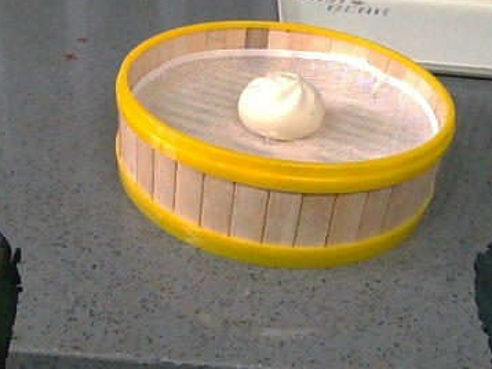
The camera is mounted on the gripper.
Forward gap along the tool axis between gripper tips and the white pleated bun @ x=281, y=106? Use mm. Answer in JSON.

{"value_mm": 243}

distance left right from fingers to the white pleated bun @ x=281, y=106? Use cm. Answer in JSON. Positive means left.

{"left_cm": -4.8}

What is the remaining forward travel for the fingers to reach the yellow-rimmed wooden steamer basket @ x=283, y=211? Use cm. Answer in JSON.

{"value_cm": 15.2}

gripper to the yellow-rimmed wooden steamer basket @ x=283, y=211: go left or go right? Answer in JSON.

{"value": "right"}

